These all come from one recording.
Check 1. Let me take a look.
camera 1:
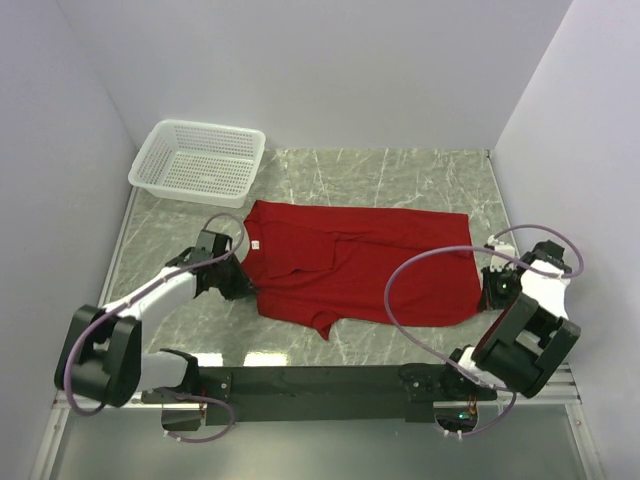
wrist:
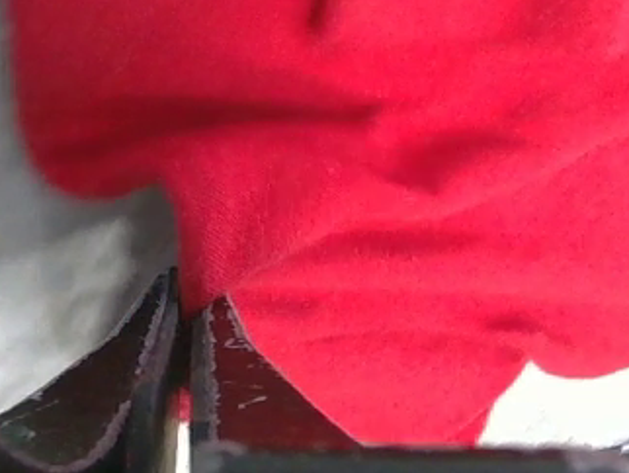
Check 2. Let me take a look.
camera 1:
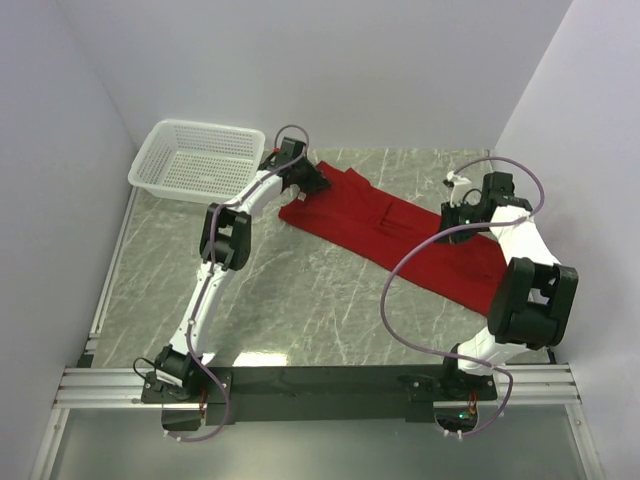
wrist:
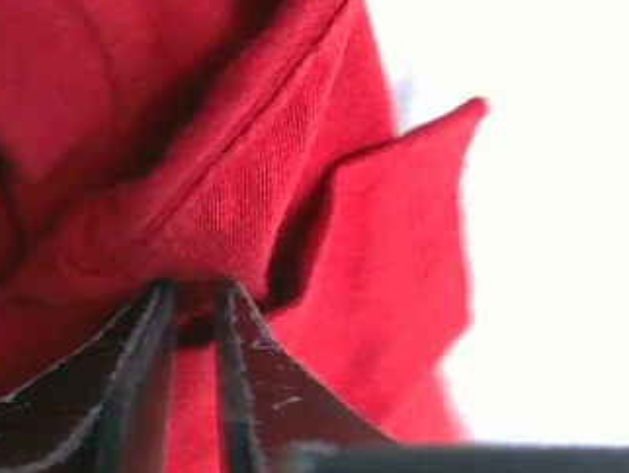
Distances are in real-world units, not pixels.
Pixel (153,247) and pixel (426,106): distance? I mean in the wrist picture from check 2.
Roughly 10.6 centimetres
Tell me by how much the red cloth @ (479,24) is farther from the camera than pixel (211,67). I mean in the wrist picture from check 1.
Roughly 3.4 centimetres
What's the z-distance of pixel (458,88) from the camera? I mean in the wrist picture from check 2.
Roughly 22.9 centimetres
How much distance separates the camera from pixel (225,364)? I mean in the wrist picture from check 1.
Roughly 9.9 centimetres
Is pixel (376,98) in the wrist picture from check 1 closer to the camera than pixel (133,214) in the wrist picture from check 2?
No
